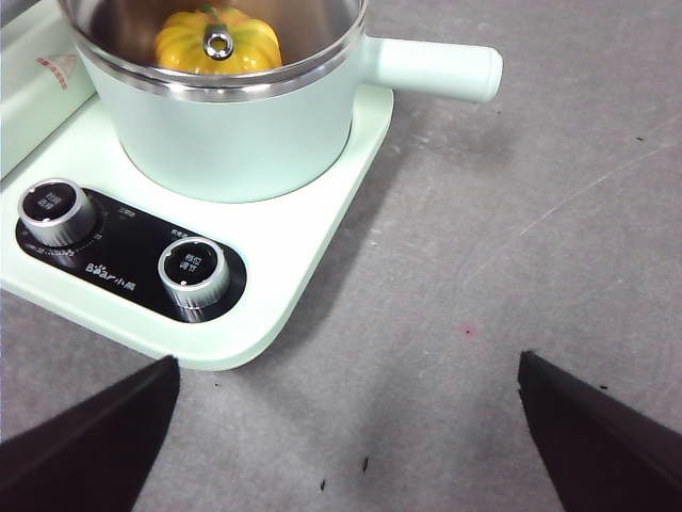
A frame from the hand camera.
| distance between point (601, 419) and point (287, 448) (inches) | 9 |
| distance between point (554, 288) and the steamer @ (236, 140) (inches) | 10 |
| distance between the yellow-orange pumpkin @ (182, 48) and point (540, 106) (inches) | 13 |
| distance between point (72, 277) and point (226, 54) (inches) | 6 |
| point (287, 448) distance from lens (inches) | 11 |
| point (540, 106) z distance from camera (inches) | 18 |
